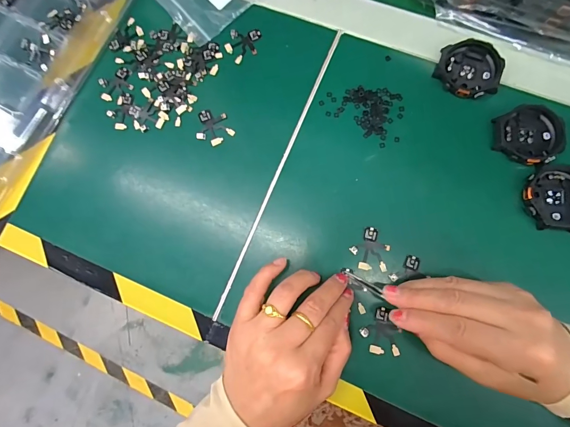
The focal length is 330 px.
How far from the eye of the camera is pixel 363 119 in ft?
0.94

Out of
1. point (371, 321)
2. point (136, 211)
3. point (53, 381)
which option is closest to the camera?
point (371, 321)

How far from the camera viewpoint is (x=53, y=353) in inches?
43.12

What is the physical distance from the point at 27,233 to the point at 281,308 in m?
0.25

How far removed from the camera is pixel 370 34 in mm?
300

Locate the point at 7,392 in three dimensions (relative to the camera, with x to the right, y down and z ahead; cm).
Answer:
(-91.8, 59.2, 110.4)

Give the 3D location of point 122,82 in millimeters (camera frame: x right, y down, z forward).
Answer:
(-156, -126, 317)

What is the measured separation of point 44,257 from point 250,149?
206mm

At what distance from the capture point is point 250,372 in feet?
0.72

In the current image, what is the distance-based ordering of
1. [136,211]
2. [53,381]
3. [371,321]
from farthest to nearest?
[53,381], [136,211], [371,321]

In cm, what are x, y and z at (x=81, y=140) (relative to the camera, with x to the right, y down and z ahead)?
(-18.9, -6.8, 30.8)

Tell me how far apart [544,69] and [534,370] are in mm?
252

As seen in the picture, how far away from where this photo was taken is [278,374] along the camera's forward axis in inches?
8.12

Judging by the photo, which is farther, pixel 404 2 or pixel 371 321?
pixel 404 2

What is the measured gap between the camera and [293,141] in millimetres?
291

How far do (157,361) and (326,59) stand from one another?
105.5 centimetres

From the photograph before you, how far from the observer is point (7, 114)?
311 millimetres

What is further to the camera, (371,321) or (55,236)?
(55,236)

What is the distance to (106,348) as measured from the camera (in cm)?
107.3

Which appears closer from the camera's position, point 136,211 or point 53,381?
point 136,211

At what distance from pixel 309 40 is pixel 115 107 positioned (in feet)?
0.64

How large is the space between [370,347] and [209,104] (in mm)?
252

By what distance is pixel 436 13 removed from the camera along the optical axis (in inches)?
11.81
